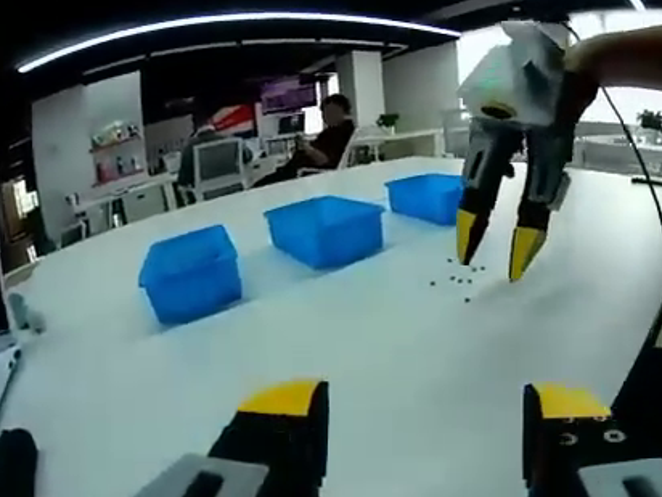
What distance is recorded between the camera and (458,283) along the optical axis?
32.3 cm

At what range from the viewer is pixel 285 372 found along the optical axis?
247 millimetres

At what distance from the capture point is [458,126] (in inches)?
86.64

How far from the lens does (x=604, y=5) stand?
2473mm

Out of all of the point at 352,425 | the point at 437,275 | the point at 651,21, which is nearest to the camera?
the point at 352,425

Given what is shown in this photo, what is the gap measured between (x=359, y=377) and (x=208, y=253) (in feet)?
1.11

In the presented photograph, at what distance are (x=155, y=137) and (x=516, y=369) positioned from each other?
5239 millimetres

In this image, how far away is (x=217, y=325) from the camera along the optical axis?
0.33m

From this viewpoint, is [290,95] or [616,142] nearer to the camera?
[616,142]

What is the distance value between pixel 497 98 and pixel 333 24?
4.75m

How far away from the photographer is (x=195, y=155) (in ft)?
8.10

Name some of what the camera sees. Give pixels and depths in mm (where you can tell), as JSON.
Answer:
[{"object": "black mouse", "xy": [7, 478]}, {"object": "white table", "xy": [360, 348], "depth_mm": 260}]

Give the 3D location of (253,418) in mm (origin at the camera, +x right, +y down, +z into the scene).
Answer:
(-26, 50, 91)

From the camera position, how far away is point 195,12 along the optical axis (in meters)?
2.76

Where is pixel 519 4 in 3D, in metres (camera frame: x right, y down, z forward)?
(2.338, -3.366, 3.181)

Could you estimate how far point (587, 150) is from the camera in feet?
5.42

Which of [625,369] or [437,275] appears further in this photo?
[437,275]

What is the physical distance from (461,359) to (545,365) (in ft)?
0.20
